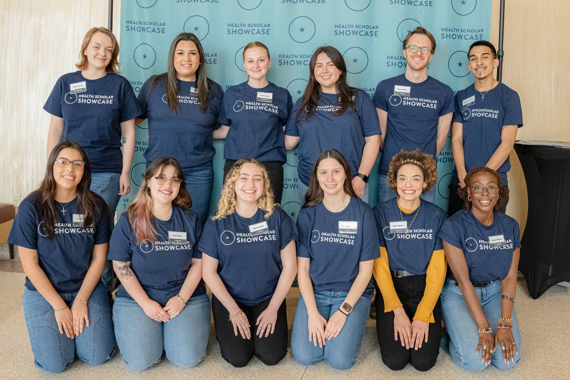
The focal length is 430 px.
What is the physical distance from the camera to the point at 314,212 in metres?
2.31

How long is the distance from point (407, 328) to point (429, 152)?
4.09ft

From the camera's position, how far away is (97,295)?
2242 millimetres

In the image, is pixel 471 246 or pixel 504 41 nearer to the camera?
pixel 471 246

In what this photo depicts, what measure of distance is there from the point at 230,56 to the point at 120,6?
0.97 metres

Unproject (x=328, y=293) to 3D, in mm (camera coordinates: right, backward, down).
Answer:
(229, -2270, 545)

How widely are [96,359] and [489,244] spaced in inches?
82.1

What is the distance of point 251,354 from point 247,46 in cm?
188

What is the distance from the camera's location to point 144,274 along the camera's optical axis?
2160mm

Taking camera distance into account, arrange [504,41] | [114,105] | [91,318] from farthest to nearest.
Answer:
[504,41]
[114,105]
[91,318]

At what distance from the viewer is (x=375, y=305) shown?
262 cm

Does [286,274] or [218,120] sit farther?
[218,120]

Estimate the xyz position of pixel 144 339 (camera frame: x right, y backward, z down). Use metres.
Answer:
(-0.68, -2.06, 0.72)

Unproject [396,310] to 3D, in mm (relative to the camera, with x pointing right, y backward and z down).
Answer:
(569, -2195, 617)

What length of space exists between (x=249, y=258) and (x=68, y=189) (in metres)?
0.98

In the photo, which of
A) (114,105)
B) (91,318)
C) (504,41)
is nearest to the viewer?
(91,318)

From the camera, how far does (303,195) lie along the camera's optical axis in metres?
2.82

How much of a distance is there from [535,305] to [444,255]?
3.88 feet

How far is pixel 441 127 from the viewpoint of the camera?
293cm

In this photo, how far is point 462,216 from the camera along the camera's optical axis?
7.64 ft

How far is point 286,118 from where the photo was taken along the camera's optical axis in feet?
9.68

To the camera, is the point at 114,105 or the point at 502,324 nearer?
the point at 502,324

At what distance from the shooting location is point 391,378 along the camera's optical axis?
2049 millimetres
